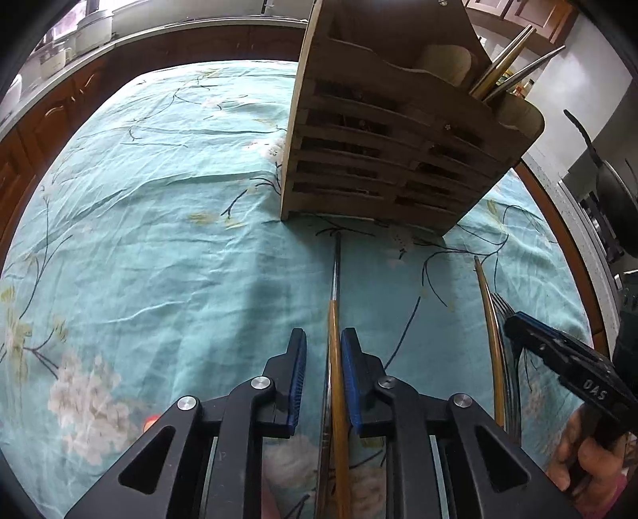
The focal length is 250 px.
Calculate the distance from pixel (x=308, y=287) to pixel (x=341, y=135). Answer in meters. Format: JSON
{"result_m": 0.083}
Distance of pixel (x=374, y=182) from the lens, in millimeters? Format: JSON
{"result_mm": 136}
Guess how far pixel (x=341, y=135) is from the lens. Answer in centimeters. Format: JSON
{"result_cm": 10.6}
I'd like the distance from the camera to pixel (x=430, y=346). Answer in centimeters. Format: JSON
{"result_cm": 14.1}
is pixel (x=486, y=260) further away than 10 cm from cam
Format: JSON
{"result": true}
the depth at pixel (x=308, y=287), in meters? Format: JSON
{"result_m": 0.139}
